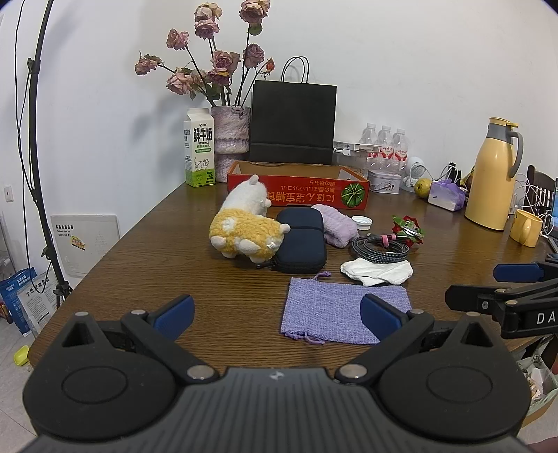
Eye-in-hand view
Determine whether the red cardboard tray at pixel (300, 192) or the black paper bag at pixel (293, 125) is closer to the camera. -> The closer one is the red cardboard tray.
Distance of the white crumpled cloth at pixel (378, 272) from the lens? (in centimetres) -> 30.8 centimetres or so.
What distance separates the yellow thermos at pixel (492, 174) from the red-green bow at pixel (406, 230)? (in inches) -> About 15.4 inches, straight-line.
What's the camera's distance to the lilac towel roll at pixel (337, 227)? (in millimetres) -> It's about 399 millimetres away.
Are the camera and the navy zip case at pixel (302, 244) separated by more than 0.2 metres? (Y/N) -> Y.
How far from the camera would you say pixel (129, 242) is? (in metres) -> It's 0.378 metres away.
